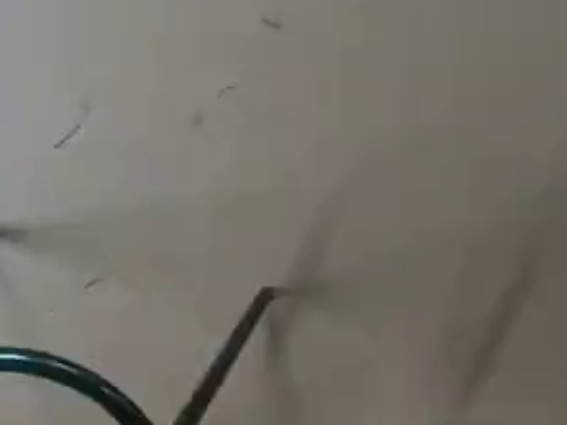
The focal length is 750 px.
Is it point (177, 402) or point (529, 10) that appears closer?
point (529, 10)

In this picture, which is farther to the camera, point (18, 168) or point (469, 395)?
point (469, 395)

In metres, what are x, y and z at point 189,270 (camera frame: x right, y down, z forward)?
(-0.036, 0.022, 0.281)

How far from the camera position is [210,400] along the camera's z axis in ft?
0.957

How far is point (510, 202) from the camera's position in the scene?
0.281 m

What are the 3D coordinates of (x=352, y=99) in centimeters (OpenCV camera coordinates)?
(2.4, -4.0, 27.2)

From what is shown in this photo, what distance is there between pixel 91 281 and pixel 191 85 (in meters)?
0.084

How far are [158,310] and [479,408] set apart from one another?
5.18 inches

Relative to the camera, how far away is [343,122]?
27.3cm

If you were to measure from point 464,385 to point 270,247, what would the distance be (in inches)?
3.69

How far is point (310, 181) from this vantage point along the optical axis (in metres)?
0.277

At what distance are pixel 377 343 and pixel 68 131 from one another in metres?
0.142

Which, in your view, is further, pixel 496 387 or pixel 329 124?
pixel 496 387

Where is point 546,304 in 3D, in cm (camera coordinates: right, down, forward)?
(9.8, 3.5, 28.9)

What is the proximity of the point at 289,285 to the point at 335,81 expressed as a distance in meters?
0.077

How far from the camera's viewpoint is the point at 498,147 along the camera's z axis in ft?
0.909

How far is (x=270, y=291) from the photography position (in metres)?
0.284

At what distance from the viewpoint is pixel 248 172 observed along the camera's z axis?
275 millimetres

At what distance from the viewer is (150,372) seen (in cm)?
28.9

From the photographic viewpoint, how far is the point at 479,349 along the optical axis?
0.292m

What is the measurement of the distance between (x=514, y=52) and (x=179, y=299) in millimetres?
150
